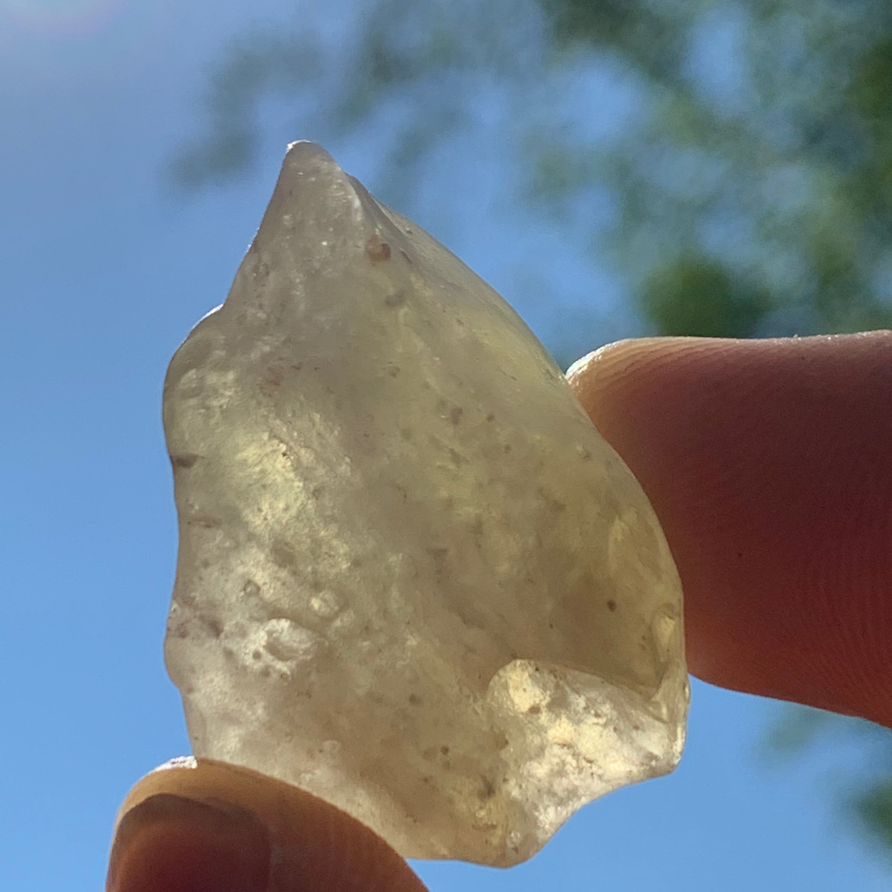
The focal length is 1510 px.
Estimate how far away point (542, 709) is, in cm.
7.3
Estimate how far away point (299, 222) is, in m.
0.071
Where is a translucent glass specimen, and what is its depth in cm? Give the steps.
Position in the image: (410, 544)
Endpoints: (282, 170), (539, 844)
Size in the image = sqrt((539 - 282)**2 + (844 - 170)**2) = 721 px
Real size ~ 3.4 cm
Depth = focal length * real size / size in the image = 1510 * 3.4 / 721 = 7.1 cm
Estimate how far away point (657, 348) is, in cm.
8.8
